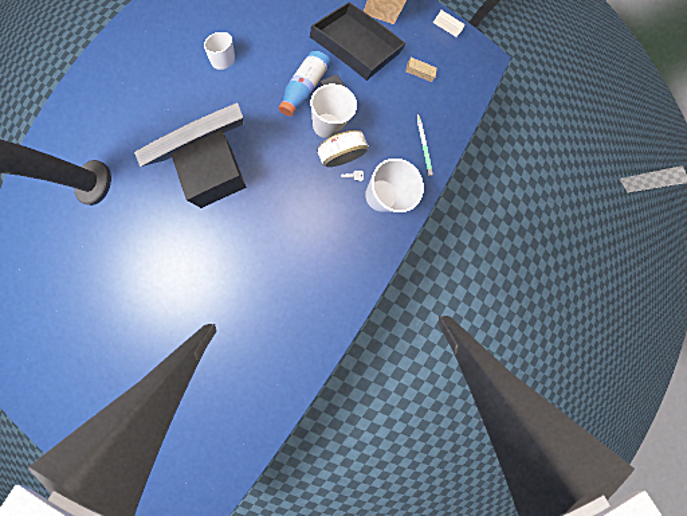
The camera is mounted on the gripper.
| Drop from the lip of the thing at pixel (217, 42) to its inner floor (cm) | 5.6 |
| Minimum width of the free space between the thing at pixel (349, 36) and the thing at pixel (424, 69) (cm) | 2.7 |
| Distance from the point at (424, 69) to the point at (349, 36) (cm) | 17.8 |
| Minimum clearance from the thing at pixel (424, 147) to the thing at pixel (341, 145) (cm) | 13.3 |
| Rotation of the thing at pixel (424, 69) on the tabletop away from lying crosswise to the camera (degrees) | 14 |
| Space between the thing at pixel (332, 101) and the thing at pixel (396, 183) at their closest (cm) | 8.8 |
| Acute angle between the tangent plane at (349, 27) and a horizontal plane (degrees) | 1 |
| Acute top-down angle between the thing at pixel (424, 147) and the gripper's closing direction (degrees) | 83 |
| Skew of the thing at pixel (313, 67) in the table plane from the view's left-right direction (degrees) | 64 |
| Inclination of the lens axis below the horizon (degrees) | 80 |
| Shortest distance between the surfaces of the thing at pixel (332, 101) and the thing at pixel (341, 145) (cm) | 1.3 |
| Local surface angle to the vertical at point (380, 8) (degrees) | 0 |
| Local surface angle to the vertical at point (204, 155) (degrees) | 90 |
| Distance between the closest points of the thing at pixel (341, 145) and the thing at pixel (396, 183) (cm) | 4.0 |
